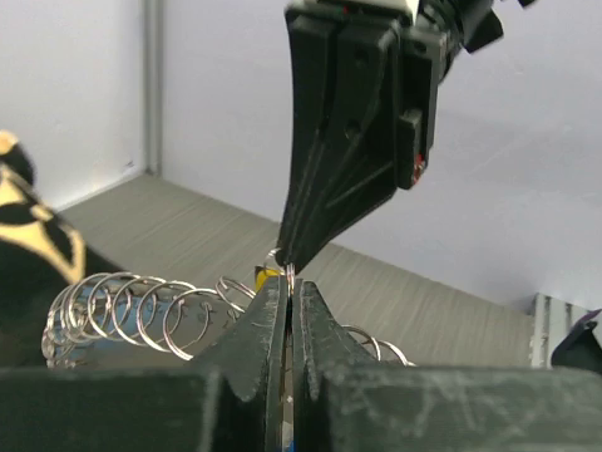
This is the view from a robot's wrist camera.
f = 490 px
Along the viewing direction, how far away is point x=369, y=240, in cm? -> 84 cm.
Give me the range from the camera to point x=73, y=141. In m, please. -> 0.79 m.
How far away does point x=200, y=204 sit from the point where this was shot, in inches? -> 34 in.
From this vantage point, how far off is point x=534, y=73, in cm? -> 64 cm.
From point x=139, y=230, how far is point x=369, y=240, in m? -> 0.37 m.
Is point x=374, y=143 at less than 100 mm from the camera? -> No.
